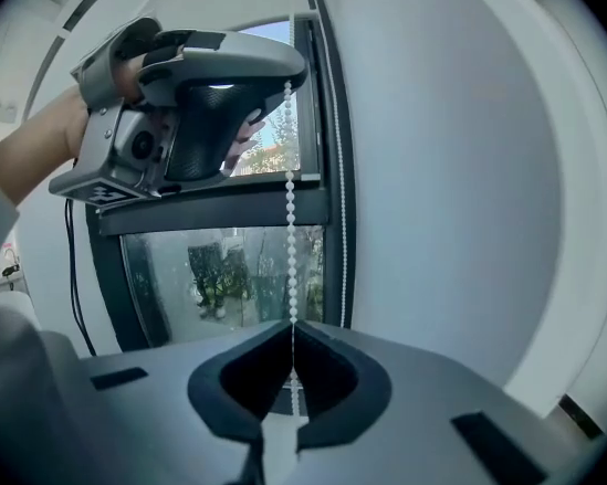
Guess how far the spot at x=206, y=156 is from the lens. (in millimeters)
93
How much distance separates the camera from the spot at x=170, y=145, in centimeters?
8.2
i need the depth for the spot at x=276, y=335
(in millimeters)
86
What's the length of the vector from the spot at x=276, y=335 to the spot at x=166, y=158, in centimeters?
13.2
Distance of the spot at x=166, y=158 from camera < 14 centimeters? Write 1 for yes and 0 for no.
1
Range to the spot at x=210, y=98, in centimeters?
7.5
